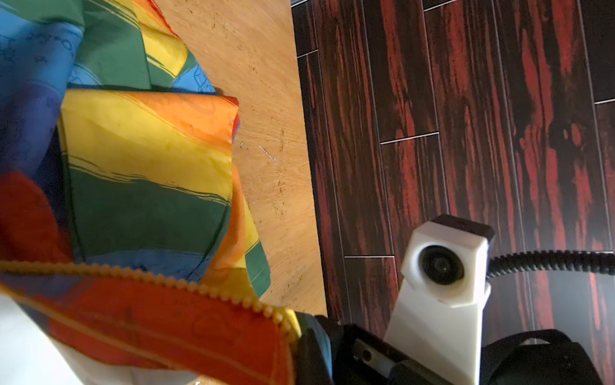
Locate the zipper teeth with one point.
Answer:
(181,283)

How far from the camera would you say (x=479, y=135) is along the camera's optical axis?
54.1 cm

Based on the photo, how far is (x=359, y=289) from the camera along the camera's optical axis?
641 mm

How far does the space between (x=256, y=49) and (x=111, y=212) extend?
14.11 inches

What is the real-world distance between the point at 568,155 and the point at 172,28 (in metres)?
0.63

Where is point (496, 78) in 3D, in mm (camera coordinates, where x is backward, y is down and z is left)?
(-526, -194, -341)

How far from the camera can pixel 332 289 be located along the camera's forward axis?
2.177 feet

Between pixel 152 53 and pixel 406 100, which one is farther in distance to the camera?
pixel 406 100

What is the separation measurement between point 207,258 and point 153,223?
0.07 metres

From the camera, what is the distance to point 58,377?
6.54 inches

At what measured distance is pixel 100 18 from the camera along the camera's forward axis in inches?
7.44

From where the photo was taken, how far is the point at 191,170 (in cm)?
25.1

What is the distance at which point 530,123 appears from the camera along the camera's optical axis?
51.2 centimetres

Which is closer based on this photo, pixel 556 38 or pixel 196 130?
pixel 196 130

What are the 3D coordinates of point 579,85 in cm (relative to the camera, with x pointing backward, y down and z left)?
(-48.6, -16.7, -44.5)

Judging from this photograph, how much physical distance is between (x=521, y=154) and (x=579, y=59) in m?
0.16

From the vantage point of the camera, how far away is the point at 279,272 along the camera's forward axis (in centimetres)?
44.1

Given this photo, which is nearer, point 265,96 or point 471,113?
point 265,96
